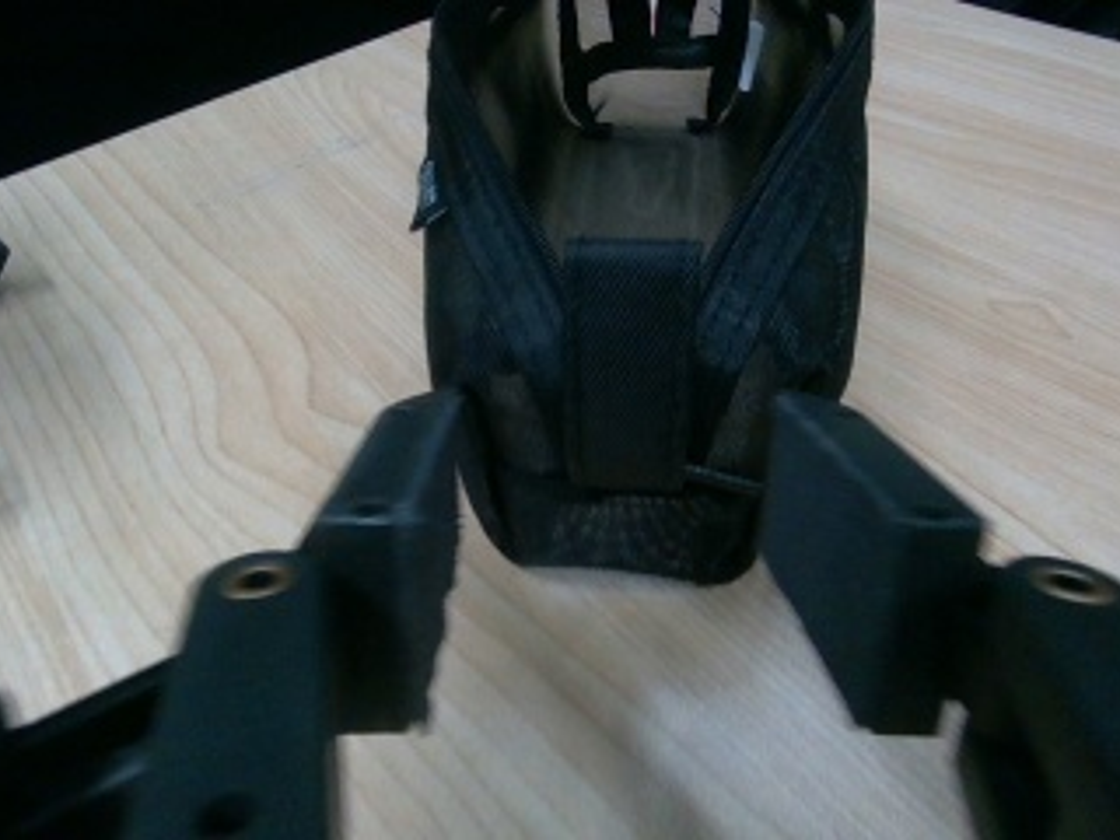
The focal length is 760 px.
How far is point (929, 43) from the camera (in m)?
0.33
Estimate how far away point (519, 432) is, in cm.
12.0
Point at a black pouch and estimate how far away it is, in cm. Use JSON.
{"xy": [649, 337], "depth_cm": 9.8}
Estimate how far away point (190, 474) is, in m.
0.19
